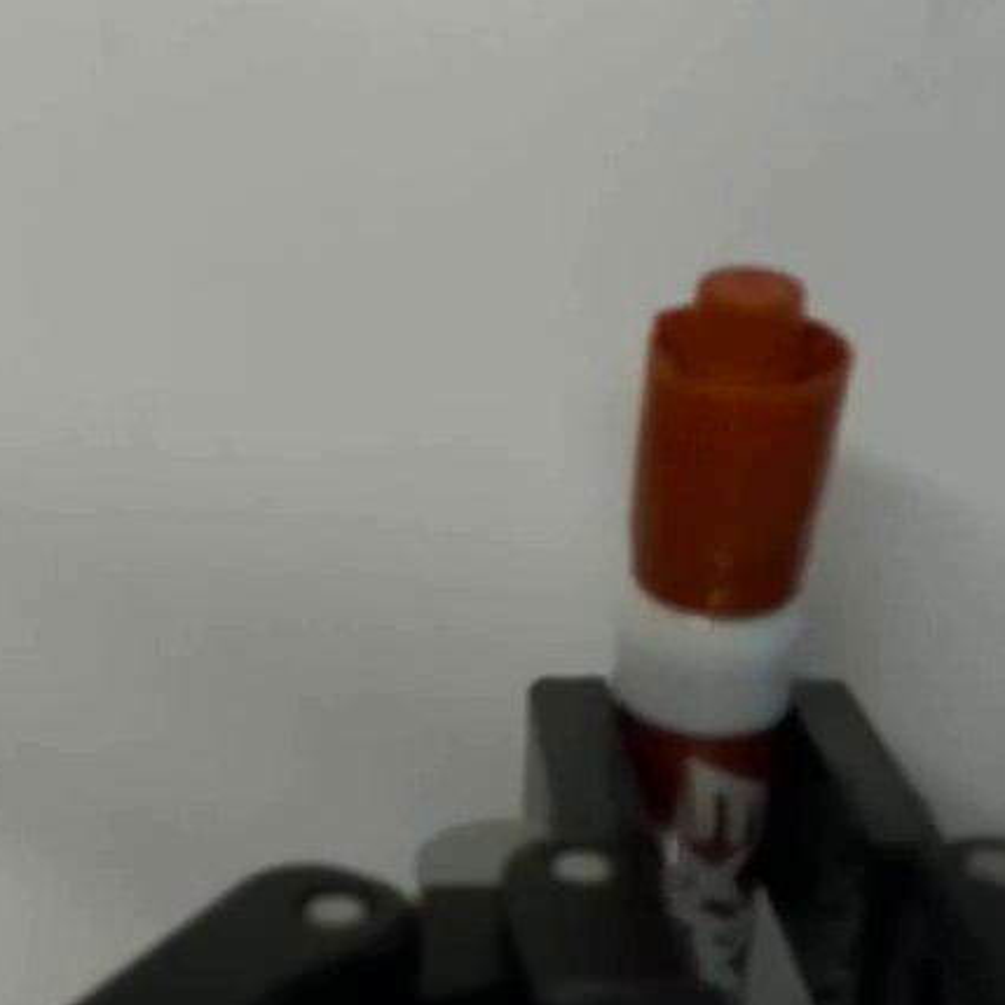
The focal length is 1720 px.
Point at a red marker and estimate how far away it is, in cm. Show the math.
Location: (748, 361)
Endpoints: (627, 605), (798, 635)
Apparent span = sqrt((798 - 627)**2 + (635 - 605)**2) = 174 px
Actual span ~ 1.6 cm
Distance from the camera = focal length * actual span / apparent span = 1720 * 1.6 / 174 = 15.8 cm
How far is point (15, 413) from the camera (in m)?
0.195
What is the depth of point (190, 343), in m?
0.189
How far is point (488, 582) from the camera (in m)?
0.192
